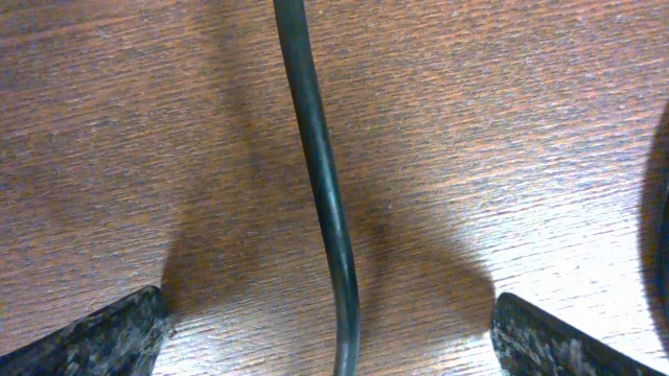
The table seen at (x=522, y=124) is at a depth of 9 cm.
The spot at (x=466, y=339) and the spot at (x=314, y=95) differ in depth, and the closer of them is the spot at (x=314, y=95).
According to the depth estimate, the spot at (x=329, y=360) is 10 cm from the camera.
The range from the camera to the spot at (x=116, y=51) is 9 cm.
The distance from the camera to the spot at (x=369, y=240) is 10 cm.
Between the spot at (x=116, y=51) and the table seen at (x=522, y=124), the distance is 11 cm.
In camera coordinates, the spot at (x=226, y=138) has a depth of 9 cm.
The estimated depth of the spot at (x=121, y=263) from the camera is 10 cm.
